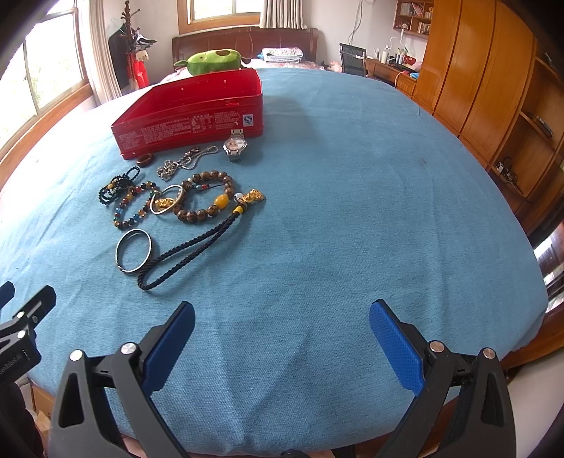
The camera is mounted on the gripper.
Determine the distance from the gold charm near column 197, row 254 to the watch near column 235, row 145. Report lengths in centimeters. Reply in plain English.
15.7 cm or so.
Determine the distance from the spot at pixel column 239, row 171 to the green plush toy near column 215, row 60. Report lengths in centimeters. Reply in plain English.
56.7 cm or so.
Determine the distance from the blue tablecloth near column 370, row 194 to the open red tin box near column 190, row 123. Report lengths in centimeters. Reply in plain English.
26.9 cm or so.
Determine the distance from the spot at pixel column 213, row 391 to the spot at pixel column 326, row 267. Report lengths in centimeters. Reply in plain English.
14.4 cm or so.
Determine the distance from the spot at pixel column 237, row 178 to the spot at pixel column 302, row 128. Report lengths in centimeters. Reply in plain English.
16.5 cm or so.
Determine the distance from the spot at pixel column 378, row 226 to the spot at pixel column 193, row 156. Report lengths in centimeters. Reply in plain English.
25.9 cm or so.
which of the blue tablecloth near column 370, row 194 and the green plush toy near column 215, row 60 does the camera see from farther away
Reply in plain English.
I'd go with the green plush toy.
